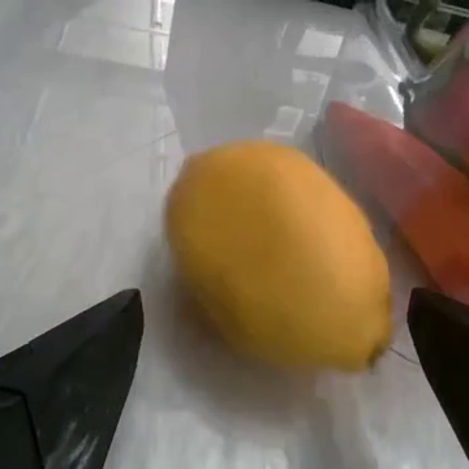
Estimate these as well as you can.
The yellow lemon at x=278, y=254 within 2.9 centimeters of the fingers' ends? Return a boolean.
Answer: True
